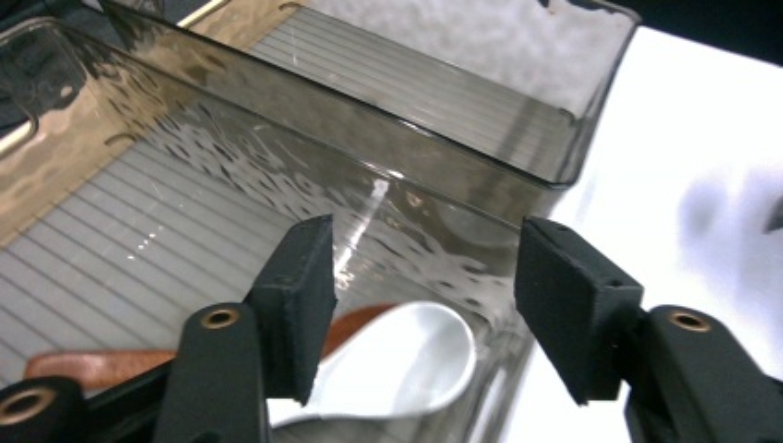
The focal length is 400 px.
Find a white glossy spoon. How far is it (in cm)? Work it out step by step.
Pixel: (407, 362)
Edge pixels: (368, 323), (375, 417)
Apparent size = √((375 − 368)² + (417 − 323)²) = 94 px
Real size ≈ 3.7 cm
Distance = focal length × real size / apparent size = 400 × 3.7 / 94 = 15.7 cm
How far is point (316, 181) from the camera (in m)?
0.18
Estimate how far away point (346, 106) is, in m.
0.17
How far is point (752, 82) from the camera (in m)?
0.32
